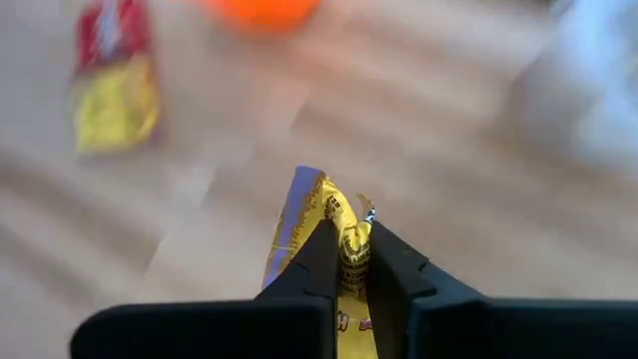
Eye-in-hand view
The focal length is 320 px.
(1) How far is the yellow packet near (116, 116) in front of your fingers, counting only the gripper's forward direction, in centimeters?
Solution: about 20.2 cm
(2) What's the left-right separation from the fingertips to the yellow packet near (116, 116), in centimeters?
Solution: 20.4 cm to the left
